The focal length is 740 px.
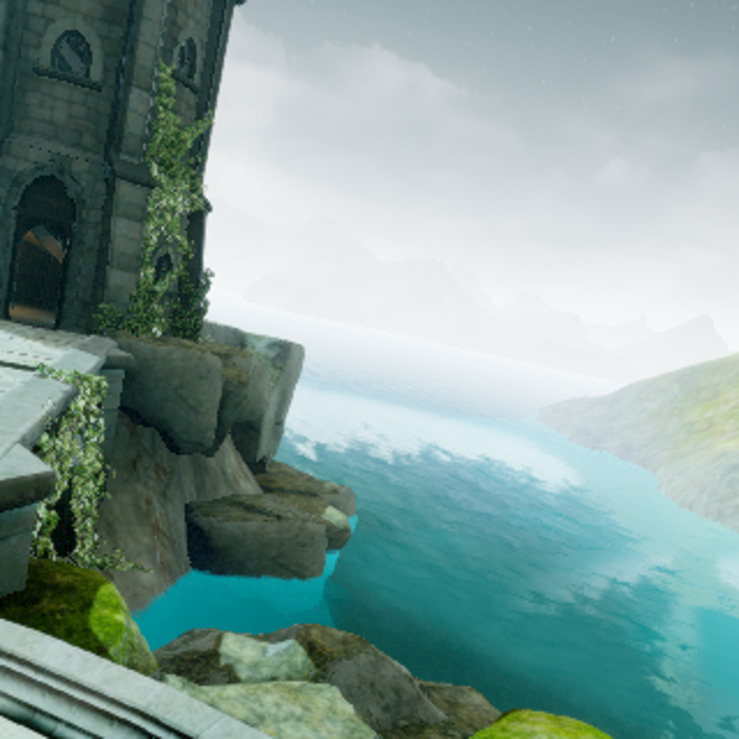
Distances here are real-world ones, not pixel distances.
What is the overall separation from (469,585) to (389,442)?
2895cm

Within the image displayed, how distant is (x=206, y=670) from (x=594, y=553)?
36.1m

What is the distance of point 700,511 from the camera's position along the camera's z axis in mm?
41837

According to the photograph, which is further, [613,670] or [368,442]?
[368,442]

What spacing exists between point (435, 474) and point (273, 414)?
37.6 meters

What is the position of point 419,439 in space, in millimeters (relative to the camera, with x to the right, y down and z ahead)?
(4341, 6817, 68118)

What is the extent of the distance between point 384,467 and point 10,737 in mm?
61284

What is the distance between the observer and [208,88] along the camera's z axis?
20582 mm

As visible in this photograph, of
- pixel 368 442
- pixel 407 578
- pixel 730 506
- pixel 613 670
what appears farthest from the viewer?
pixel 368 442

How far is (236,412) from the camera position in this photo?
19.6 m

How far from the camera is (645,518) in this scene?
44701 mm

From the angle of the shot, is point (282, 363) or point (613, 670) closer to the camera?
point (282, 363)

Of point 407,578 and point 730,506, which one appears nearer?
point 407,578

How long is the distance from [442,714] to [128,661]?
6569 mm

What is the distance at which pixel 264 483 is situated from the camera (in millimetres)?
23362

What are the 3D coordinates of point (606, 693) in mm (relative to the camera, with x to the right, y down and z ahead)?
(9706, 13533, 30044)

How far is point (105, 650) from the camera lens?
19.6 ft

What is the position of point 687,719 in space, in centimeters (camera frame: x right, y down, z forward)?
(1199, 1342, 2775)

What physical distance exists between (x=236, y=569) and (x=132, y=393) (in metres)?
5.01

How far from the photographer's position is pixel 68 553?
47.4 feet

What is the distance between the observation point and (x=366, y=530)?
50235 mm

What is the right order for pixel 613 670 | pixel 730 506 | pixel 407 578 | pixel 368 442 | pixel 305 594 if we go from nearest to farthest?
pixel 305 594, pixel 613 670, pixel 407 578, pixel 730 506, pixel 368 442

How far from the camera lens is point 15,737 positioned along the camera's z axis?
295 centimetres
